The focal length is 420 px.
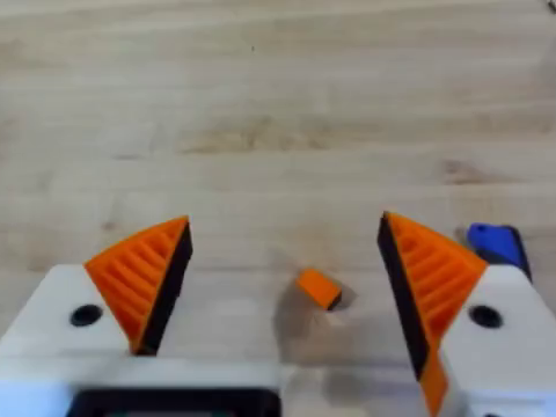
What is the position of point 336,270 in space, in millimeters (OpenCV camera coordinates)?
(59, 62, 428)

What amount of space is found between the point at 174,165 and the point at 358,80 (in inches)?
9.17

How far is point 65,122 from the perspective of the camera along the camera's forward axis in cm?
52.5

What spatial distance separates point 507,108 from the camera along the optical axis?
0.451 m

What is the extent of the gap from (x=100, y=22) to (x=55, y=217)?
0.898 feet

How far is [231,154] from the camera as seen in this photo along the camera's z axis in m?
0.480

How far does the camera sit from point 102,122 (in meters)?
0.517

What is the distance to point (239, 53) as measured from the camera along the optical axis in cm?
51.9

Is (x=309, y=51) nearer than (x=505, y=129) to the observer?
No

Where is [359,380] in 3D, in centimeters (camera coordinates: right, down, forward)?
(7.6, 16.0, 39.7)

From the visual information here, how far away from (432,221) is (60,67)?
1.640ft

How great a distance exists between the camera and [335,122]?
1.555 feet

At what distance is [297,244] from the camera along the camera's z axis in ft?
1.444

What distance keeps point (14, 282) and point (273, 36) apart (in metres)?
0.416

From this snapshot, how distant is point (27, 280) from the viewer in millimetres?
469

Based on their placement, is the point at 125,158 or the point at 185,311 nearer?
the point at 185,311

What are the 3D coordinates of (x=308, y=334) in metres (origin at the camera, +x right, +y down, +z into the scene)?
(0.030, 0.122, 0.414)

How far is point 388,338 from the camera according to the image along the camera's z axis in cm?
40.3

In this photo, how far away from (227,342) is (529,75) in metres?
0.426

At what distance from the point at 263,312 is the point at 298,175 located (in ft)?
0.489
